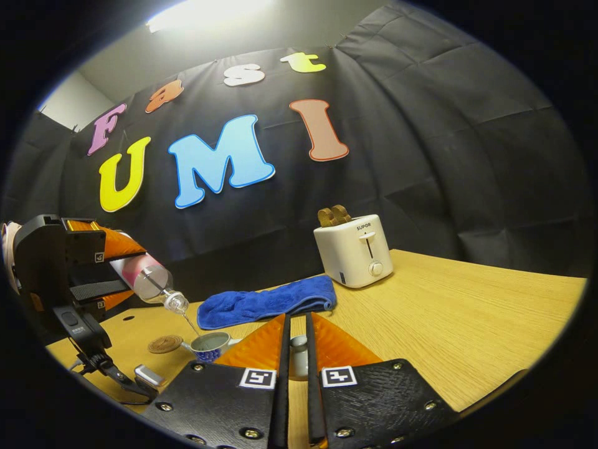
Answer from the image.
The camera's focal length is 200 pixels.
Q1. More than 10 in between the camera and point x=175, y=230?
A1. yes

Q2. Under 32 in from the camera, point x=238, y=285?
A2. yes

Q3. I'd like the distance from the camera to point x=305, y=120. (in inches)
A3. 26.8 in

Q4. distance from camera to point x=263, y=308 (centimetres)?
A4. 38.6 cm

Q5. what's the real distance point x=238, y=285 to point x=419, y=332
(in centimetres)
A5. 56.4 cm

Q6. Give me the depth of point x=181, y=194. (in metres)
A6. 0.609 m

